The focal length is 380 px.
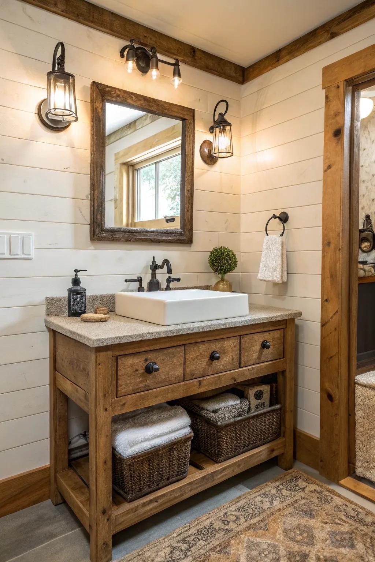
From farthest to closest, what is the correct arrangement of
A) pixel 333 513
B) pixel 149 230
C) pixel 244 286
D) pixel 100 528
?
pixel 244 286 > pixel 149 230 > pixel 333 513 > pixel 100 528

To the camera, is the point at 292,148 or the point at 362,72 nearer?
the point at 362,72

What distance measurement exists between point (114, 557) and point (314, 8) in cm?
260

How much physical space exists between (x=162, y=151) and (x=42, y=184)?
2.33 feet

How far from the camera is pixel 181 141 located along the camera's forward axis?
223 centimetres

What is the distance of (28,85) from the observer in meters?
1.73

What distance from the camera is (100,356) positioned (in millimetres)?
1372

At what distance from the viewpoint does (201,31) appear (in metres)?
2.08

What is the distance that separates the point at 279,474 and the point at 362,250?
4.40 feet

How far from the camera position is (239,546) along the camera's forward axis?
1.52 m

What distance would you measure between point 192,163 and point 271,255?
716 millimetres

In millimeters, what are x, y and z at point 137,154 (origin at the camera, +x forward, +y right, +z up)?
(2055, -266, 680)

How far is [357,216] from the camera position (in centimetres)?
198

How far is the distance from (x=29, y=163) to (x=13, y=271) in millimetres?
498

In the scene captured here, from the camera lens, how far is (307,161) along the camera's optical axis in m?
2.12

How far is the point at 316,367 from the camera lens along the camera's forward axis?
82.5 inches

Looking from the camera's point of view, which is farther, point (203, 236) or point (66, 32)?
point (203, 236)

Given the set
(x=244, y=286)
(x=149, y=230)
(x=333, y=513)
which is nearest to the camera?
(x=333, y=513)

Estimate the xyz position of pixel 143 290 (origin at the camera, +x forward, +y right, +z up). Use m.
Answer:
(2.04, -0.23, -0.05)

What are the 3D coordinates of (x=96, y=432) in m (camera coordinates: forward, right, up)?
(1.39, -0.33, -0.55)

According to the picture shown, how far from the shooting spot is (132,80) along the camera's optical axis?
2.04 meters

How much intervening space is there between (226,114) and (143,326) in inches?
63.0
